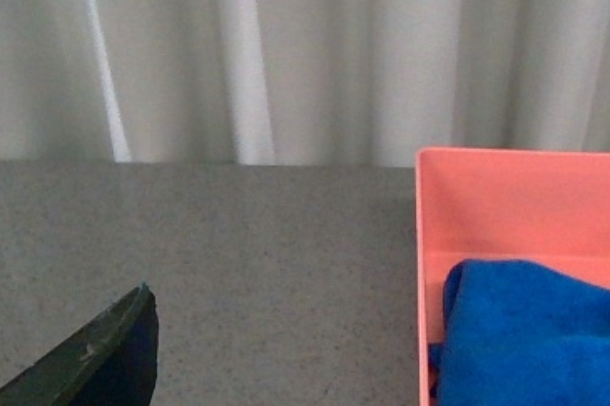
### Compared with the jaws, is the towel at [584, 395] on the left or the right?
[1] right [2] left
1

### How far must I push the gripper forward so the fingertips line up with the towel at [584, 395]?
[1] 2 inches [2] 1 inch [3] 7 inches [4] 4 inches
3

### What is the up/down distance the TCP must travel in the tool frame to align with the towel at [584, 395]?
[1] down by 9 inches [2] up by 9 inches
1

